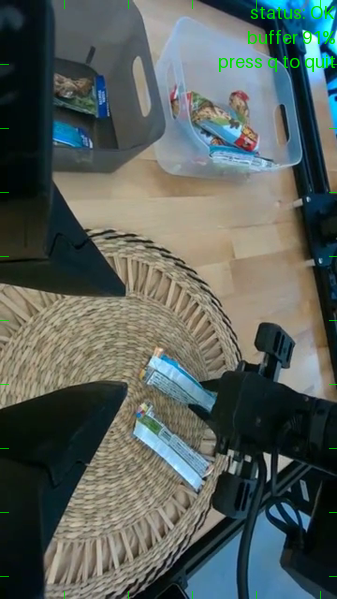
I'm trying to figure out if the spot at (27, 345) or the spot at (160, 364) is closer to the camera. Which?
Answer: the spot at (27, 345)
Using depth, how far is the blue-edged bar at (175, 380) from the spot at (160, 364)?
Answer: about 1.0 inches
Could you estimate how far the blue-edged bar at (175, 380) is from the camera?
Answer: about 13.5 inches
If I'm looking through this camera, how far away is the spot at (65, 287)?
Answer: about 3.4 inches
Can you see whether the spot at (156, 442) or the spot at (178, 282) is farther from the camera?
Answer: the spot at (178, 282)
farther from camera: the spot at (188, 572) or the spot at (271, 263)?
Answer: the spot at (271, 263)
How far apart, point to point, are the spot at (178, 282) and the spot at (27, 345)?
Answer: about 7.2 inches
